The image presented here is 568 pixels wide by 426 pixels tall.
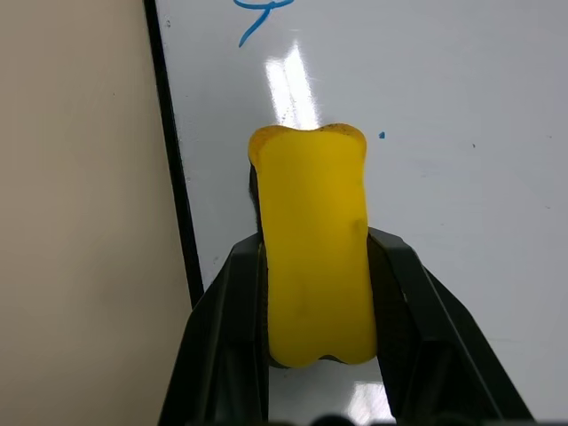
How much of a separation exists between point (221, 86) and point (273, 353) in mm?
91

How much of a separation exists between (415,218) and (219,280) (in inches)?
3.17

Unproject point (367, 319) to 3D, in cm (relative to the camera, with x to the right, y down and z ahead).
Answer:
(2.1, 2.5, 8.3)

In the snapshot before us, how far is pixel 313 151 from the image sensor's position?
9.3 cm

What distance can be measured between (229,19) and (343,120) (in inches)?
2.20

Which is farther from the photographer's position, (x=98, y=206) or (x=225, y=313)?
(x=98, y=206)

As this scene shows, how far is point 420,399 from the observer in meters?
0.067

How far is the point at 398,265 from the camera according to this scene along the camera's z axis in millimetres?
75

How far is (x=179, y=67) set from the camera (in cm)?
12.3

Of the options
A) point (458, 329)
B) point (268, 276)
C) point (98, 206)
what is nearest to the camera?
point (458, 329)

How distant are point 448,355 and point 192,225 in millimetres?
83

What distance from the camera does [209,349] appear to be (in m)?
0.061

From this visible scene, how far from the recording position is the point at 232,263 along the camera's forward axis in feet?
0.254

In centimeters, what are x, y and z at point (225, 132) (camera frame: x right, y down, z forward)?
(-1.9, -2.8, 12.1)

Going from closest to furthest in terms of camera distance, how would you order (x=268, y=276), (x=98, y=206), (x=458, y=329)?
(x=458, y=329) < (x=268, y=276) < (x=98, y=206)

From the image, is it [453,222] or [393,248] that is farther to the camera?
[453,222]

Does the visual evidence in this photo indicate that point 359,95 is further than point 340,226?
Yes

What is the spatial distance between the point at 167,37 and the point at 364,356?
0.398ft

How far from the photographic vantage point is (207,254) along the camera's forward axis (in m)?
0.112

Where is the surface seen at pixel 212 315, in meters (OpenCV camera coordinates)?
(-0.013, 0.019, 0.066)

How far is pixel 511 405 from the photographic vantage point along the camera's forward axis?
0.054m

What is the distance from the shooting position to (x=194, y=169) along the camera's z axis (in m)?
0.117

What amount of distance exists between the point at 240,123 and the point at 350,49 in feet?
0.171
